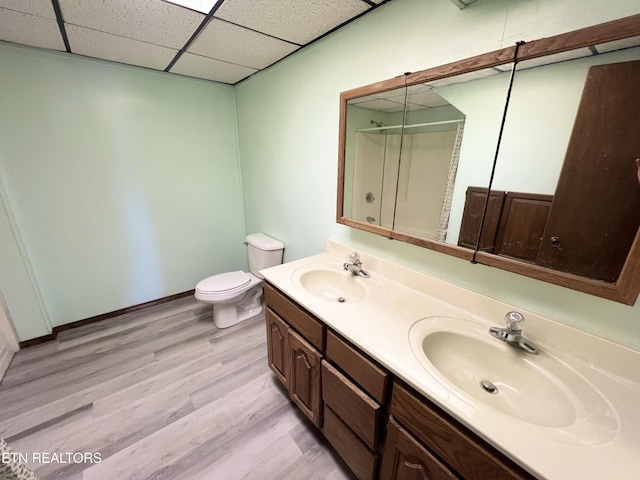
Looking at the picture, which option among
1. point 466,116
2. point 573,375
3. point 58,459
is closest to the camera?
point 573,375

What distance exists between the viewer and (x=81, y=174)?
2.00 metres

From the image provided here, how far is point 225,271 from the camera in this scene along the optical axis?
116 inches

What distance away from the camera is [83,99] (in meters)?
1.90

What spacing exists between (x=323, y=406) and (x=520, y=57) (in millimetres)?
1615

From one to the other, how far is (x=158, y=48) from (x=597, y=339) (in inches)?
105

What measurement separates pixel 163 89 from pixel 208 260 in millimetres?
1648

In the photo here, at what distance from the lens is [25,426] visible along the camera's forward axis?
141 cm

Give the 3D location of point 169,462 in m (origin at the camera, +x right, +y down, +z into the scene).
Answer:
(-0.75, 1.11, 1.26)

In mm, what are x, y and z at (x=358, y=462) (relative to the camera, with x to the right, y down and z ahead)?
(162, 935, 1066)

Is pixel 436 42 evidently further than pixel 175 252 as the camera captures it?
No

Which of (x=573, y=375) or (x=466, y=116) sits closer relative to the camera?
(x=573, y=375)

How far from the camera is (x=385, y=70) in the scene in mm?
1263

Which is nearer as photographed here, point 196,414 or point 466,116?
point 466,116

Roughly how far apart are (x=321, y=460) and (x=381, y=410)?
2.18 feet

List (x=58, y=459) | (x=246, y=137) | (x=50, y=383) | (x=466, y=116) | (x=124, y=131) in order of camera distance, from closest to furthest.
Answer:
(x=466, y=116) < (x=58, y=459) < (x=50, y=383) < (x=124, y=131) < (x=246, y=137)

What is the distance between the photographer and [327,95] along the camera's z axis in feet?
5.21

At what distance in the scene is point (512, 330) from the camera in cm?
90

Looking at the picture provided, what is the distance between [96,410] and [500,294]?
227 centimetres

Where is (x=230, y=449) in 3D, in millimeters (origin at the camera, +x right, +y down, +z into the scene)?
(-466, 1091, 1322)

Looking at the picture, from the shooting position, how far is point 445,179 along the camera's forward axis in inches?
45.3

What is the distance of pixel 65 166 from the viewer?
1.93 m

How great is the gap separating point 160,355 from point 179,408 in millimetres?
580
